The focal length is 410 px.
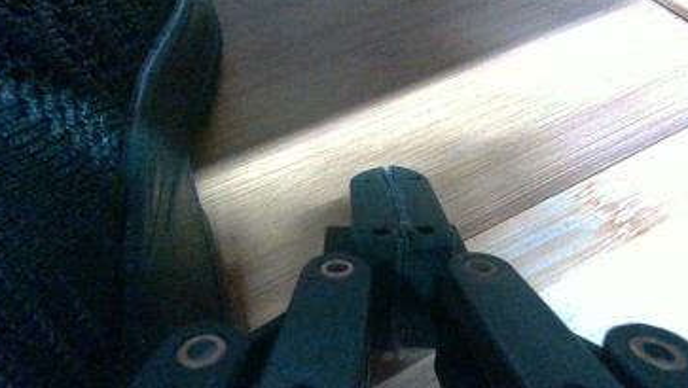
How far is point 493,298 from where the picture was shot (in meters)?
0.06

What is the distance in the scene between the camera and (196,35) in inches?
4.96

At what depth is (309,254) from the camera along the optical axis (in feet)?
0.37

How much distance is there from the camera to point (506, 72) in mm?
144

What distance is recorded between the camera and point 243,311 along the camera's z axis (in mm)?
98

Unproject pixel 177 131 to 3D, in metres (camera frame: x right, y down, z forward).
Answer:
(-0.041, -0.016, 0.102)

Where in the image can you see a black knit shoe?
[38, 154]

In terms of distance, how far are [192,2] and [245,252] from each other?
0.08 meters

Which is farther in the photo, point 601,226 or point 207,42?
point 207,42

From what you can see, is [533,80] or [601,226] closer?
[601,226]

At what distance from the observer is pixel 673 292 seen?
0.337 feet

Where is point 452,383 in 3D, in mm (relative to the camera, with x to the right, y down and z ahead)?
(19, 33, 72)

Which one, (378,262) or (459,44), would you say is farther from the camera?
(459,44)

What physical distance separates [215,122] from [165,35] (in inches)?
1.34

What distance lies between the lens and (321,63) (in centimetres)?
15.2

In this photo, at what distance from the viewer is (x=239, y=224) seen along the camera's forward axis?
118 millimetres

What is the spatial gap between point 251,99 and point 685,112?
143 mm

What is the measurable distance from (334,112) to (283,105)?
0.02 m
